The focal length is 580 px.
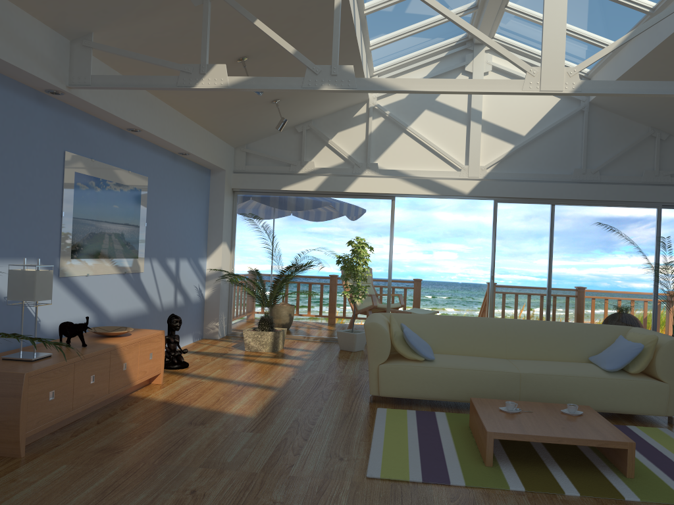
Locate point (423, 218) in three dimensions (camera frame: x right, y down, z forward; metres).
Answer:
(2.11, -0.82, 14.20)

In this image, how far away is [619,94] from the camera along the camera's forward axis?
3.58 meters

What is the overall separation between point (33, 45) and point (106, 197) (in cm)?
158

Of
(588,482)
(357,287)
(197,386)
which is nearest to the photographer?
(588,482)

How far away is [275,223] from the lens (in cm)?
793

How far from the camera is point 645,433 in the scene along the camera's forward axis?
4073 mm

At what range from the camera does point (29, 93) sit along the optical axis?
390cm

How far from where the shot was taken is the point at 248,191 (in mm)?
7952

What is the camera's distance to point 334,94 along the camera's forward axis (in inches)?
278

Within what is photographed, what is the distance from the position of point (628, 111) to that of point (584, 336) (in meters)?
3.55

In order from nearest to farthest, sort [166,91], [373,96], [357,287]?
[166,91] → [357,287] → [373,96]

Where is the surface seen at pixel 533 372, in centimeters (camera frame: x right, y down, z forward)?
(150, 92, 447)

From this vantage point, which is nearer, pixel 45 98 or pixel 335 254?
pixel 45 98

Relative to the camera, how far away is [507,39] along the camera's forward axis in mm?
7423

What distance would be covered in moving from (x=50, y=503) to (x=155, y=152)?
13.0 feet

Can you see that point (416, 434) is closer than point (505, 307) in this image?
Yes

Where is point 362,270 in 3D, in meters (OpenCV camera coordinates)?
(0.30, 0.22, 6.97)

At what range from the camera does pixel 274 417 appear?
413 cm

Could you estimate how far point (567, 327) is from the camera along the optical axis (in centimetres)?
515

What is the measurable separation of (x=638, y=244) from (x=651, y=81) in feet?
14.2

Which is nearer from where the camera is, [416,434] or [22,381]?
[22,381]

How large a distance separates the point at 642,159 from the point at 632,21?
2.14 m

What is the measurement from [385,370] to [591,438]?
1687 mm
